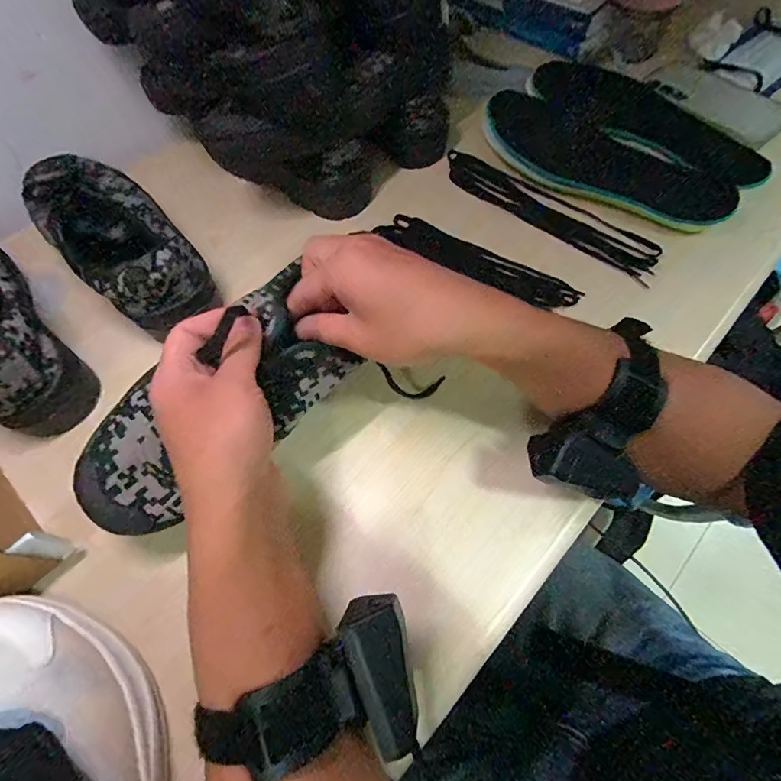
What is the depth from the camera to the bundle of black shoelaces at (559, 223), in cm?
45.7
